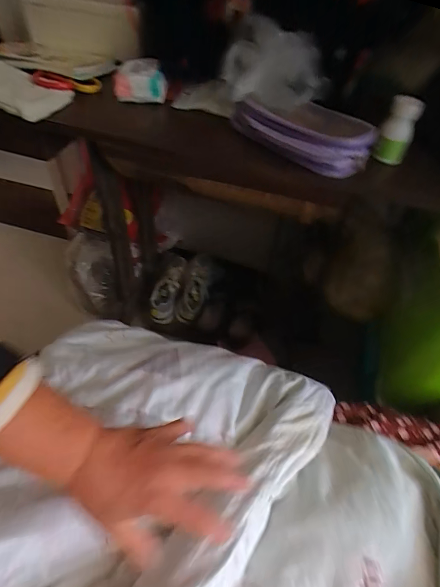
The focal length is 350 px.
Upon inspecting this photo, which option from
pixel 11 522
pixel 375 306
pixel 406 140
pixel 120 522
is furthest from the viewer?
pixel 375 306

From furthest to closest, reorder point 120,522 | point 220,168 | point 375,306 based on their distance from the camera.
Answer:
point 375,306, point 220,168, point 120,522

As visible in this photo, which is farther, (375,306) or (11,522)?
(375,306)

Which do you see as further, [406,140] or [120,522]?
[406,140]

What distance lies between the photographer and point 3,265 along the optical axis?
4.776 feet

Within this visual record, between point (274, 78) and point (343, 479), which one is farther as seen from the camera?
point (274, 78)

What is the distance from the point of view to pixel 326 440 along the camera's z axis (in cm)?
52.7

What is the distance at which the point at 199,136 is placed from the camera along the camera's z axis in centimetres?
60.9

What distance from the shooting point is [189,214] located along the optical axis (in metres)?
1.137

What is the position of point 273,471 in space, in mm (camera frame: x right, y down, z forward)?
(67, 222, 442)

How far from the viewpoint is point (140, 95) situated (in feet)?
1.977

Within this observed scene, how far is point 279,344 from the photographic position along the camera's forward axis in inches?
45.02

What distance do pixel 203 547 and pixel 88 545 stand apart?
0.415 feet

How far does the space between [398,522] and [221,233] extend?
36.49 inches

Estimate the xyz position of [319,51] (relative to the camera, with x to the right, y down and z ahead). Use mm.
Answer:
(147, -357, 521)

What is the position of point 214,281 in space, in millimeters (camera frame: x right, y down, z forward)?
(-19, -39, 1153)

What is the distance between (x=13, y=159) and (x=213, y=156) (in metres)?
1.401

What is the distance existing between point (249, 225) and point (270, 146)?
2.027 feet

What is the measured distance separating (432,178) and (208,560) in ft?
1.950

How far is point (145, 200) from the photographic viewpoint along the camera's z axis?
1069mm

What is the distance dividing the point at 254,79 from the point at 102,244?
718mm

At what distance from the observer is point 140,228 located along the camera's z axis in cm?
111.4

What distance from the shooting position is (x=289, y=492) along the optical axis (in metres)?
0.458
